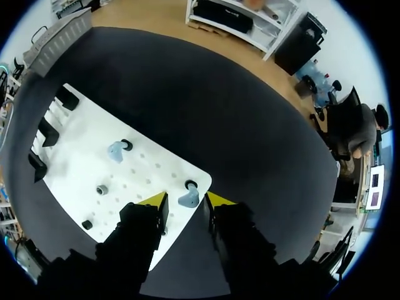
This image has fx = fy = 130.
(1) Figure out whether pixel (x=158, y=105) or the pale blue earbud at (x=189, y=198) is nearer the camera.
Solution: The pale blue earbud at (x=189, y=198)
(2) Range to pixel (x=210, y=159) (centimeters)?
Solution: ~15.1 cm
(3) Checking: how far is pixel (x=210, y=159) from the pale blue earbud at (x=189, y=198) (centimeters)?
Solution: ~6.0 cm
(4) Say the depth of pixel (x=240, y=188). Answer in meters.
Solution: ~0.149 m
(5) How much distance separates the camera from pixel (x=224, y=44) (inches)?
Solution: ~47.5 in
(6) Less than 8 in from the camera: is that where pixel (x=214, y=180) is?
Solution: Yes
